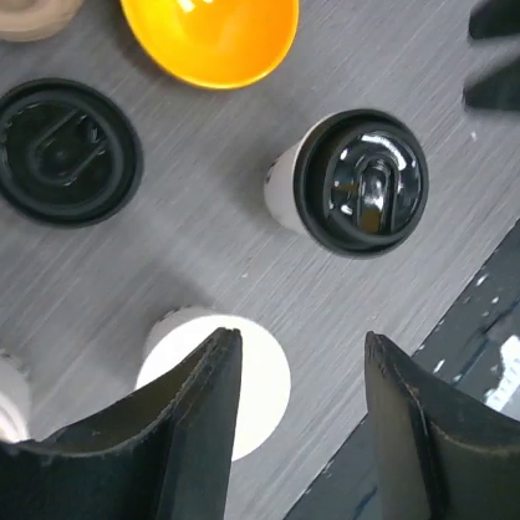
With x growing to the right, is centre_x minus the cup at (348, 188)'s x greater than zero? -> no
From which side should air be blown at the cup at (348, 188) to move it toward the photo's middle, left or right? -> right
